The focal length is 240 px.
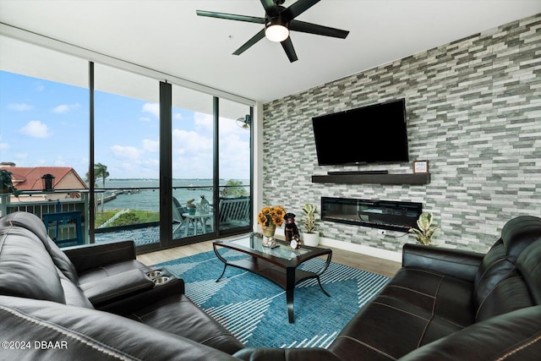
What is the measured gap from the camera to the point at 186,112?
434 cm

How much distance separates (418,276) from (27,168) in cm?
455

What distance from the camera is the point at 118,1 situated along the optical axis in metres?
2.28

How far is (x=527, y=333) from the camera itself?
451mm

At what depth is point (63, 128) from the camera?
3.30 m

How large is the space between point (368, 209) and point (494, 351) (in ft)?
11.4

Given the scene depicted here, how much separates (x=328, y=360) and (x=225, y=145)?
14.1 feet

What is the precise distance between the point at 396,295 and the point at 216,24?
3002mm

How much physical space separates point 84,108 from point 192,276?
270cm

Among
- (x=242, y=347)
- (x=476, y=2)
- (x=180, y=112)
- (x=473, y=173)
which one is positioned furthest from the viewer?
(x=180, y=112)

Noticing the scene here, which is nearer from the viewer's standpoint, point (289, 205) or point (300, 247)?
point (300, 247)

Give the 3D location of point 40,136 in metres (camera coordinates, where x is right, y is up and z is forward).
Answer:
(-3.07, 0.59, 3.18)

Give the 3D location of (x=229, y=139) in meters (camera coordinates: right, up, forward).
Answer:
(-0.83, 0.82, 4.86)

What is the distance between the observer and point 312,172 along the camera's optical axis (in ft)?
14.5

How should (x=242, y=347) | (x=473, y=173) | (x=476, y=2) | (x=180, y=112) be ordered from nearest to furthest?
(x=242, y=347), (x=476, y=2), (x=473, y=173), (x=180, y=112)

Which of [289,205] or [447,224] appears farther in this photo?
[289,205]

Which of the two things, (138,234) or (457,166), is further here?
(138,234)

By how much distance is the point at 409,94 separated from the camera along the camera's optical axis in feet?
10.8

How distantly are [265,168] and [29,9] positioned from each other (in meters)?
3.98

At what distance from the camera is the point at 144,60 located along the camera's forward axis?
3.40 meters

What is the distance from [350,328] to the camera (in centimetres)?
117

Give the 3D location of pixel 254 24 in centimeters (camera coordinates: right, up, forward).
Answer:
(-17, 172, 264)

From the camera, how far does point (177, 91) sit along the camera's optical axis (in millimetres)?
4203
